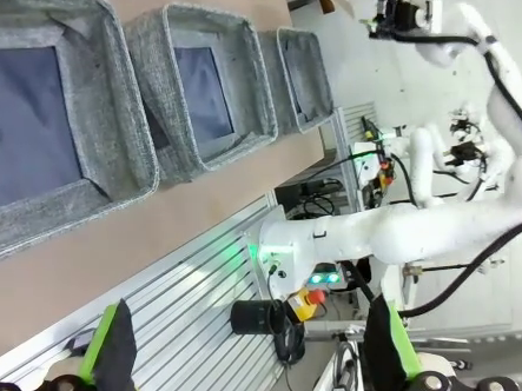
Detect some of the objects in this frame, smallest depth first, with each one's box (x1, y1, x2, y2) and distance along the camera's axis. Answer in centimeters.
1. gray fabric storage bin: [125, 4, 278, 183]; 68.4 cm
2. black cylindrical cup: [230, 300, 286, 334]; 93.0 cm
3. gray fabric storage bin: [259, 27, 335, 134]; 104.7 cm

